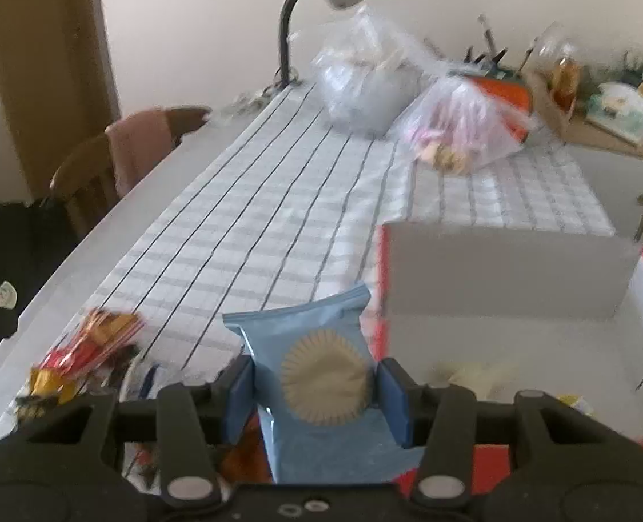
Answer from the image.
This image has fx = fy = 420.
- camera-to-point (544, 498) distance: 49 mm.
- depth gap point (8, 89) vs point (634, 109): 889 mm.
- point (4, 20) depth beyond point (601, 133): 649 mm.
